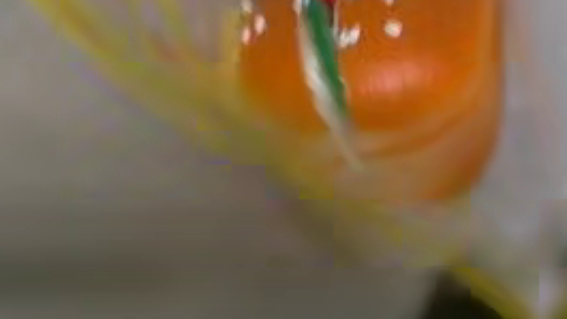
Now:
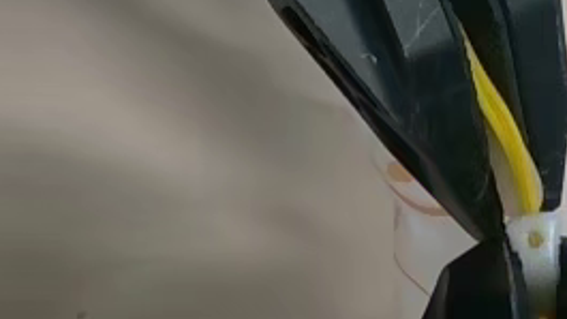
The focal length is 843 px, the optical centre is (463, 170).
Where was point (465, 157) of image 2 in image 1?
moved
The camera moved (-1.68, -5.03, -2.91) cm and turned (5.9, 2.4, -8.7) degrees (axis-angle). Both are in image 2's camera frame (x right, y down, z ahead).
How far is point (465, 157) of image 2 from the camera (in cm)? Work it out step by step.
Match in image 1: it moved, so can't triangulate
Estimated depth ≈ 9.9 cm
